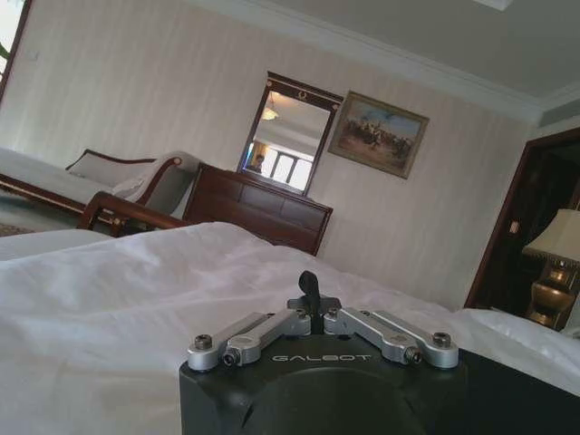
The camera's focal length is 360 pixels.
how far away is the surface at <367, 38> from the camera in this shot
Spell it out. Three hundred thirty-three centimetres
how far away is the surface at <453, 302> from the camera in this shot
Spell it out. Three hundred forty-eight centimetres
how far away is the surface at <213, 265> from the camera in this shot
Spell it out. Seventy-six centimetres
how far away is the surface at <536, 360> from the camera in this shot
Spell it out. Ninety centimetres
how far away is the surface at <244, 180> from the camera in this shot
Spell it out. Two hundred ninety-five centimetres
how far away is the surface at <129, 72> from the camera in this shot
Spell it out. Three hundred thirty-eight centimetres
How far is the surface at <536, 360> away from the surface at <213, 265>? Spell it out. Eighty-four centimetres
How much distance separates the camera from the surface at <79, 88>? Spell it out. Three hundred thirty-eight centimetres
